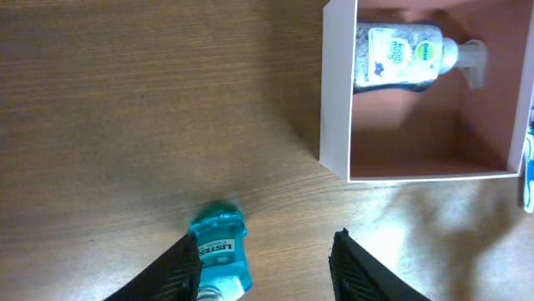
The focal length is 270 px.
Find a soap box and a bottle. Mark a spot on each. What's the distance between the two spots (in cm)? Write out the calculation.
Soap box: at (442, 133), depth ≈ 36.4 cm
Bottle: at (405, 54), depth ≈ 29.4 cm
Offset in the image plane ≈ 11.8 cm
Depth offset = 36.4 - 29.4 = 7.0 cm
Distance = √(offset in the image plane² + depth offset²) = √(11.8² + 7.0²) = 13.7 cm
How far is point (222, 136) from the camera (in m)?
0.335
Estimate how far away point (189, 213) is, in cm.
34.8
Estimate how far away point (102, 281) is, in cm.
35.1
